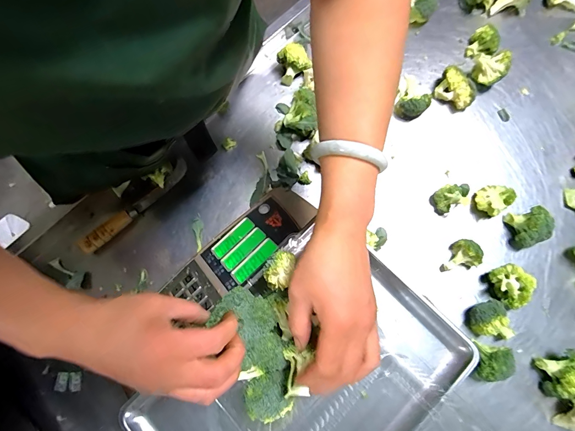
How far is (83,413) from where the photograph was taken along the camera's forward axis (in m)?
0.503

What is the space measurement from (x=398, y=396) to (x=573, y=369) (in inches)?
9.99

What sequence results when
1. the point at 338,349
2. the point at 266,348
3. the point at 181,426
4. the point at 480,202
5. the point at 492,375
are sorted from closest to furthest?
the point at 338,349 < the point at 266,348 < the point at 181,426 < the point at 492,375 < the point at 480,202

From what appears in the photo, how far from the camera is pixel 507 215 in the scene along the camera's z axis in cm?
50.8

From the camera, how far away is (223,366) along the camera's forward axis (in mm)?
261

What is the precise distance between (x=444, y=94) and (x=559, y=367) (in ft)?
1.416

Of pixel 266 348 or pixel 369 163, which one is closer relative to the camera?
pixel 369 163

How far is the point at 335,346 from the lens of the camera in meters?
0.264

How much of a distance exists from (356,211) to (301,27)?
1.524 feet

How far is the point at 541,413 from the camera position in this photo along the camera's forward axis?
0.452 meters

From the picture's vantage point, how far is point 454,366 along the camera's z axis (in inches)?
14.20

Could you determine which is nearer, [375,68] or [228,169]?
[375,68]

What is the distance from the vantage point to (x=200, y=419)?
36.2 cm

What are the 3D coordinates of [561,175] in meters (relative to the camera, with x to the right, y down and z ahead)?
(0.447, -0.066, 0.533)

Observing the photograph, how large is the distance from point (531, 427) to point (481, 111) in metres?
0.486

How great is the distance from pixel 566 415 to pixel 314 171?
1.567ft

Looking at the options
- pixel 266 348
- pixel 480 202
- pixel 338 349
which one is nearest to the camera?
pixel 338 349

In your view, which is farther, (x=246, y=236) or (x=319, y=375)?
(x=246, y=236)

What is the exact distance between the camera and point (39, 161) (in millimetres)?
417

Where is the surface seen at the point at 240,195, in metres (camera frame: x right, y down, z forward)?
(-0.077, -0.033, 0.531)

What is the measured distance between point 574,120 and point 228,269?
24.58 inches

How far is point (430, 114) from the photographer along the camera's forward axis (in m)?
0.582

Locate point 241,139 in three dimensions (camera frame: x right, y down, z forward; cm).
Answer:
(-7.9, -12.9, 55.7)
